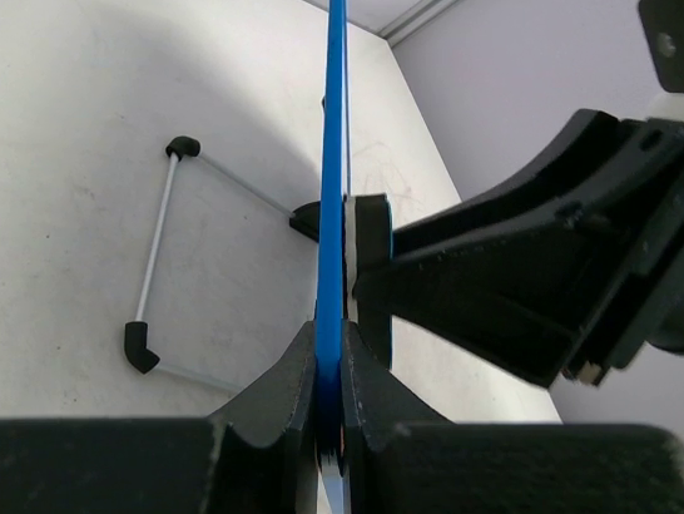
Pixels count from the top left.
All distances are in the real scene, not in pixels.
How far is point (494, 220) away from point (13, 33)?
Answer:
26.3 centimetres
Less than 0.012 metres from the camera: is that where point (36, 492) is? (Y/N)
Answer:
N
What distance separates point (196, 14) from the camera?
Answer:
40.0 centimetres
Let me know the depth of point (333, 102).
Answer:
17.1 centimetres
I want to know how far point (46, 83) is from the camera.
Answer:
26.0 centimetres
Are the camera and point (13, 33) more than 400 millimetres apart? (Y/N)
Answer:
N
